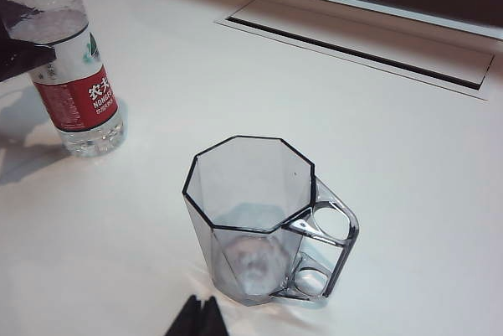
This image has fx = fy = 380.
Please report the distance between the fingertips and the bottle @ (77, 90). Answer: approx. 11.8 inches
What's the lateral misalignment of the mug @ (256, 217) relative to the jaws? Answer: right: 0.7 inches
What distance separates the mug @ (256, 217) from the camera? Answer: approx. 11.6 inches
